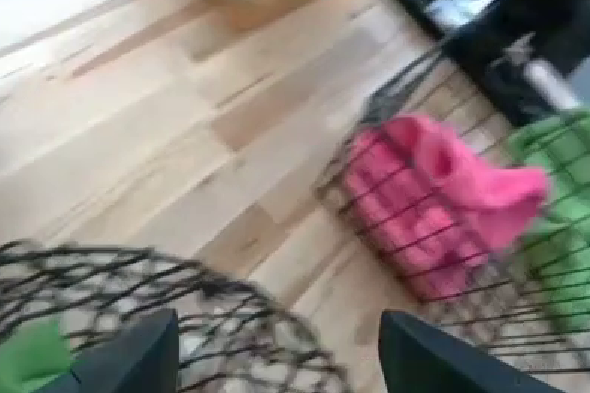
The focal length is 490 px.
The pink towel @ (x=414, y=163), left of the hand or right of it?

right

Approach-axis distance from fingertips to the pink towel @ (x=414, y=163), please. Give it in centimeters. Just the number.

32.5

